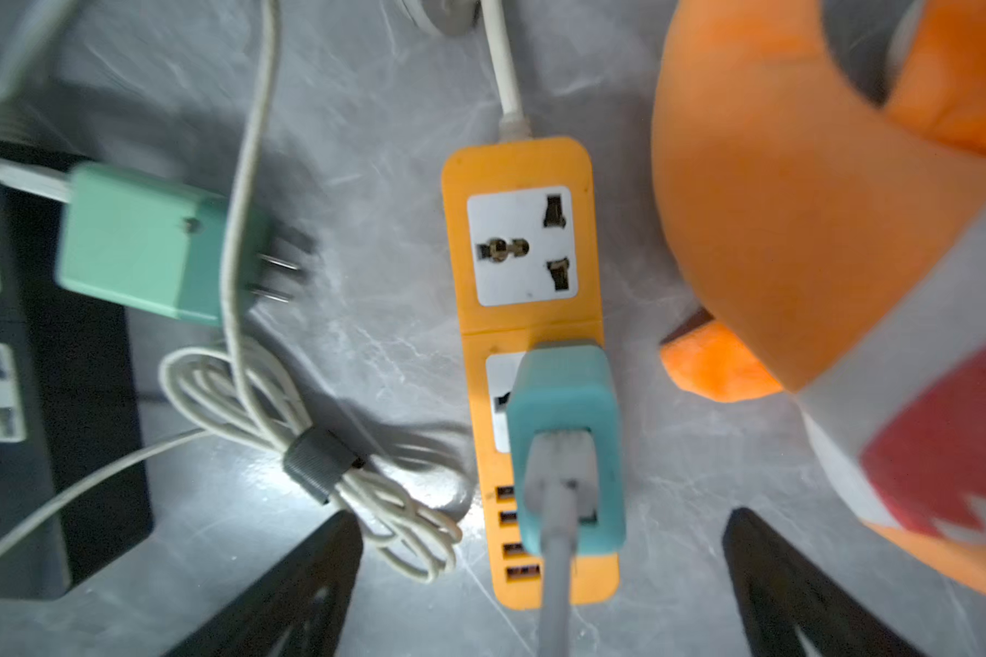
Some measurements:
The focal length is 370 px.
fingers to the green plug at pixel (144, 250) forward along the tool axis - 5 cm
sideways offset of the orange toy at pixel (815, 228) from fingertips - 7 cm right
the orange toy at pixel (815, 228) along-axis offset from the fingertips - 3 cm
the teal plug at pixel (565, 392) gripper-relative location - 1 cm right / 3 cm up / 1 cm forward
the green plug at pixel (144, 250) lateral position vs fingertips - 13 cm left
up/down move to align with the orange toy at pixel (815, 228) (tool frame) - 6 cm up
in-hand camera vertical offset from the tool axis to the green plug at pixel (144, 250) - 5 cm up
